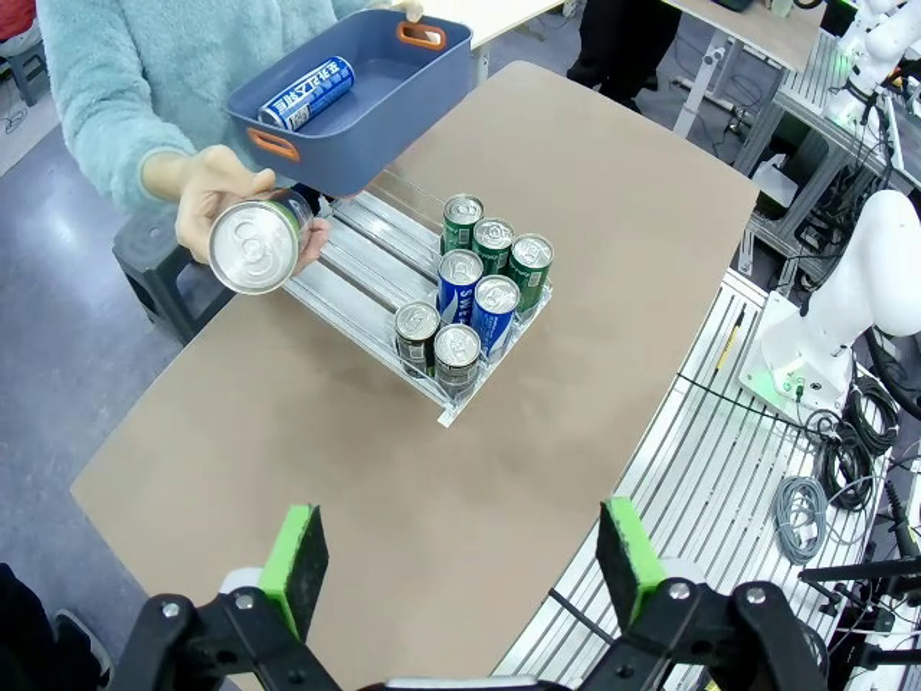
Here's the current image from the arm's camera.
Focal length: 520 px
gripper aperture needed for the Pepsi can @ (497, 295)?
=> 47 mm
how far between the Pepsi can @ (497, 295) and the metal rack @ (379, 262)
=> 248 mm
